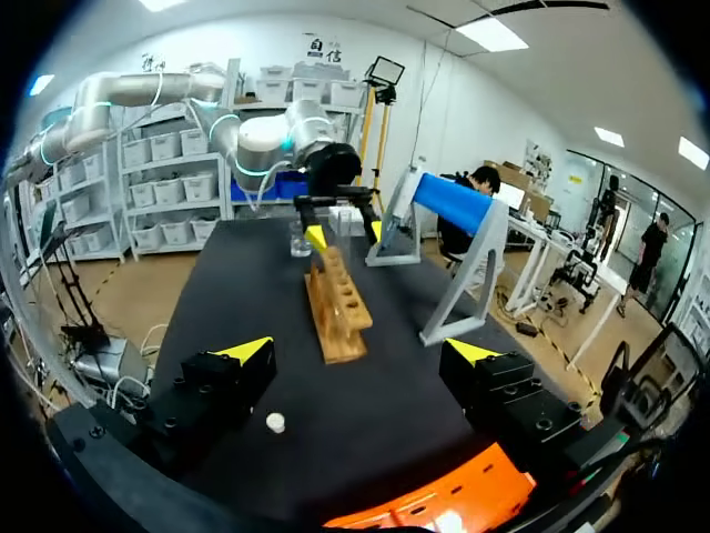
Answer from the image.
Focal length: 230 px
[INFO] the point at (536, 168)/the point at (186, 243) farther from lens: The point at (536, 168)
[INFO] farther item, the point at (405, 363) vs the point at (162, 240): The point at (162, 240)
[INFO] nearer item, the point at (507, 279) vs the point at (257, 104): The point at (257, 104)
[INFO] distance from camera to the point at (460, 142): 272 cm
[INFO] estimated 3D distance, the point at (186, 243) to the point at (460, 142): 350 cm
